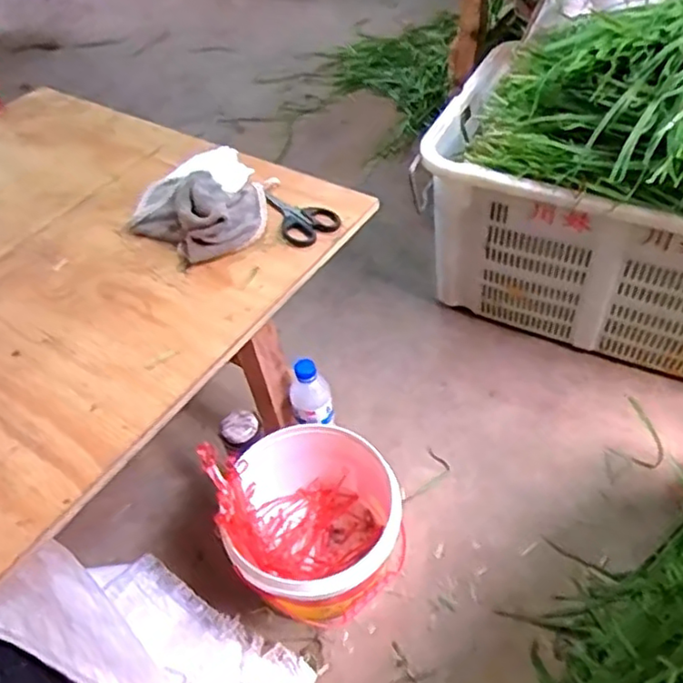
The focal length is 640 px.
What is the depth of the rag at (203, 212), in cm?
69.9
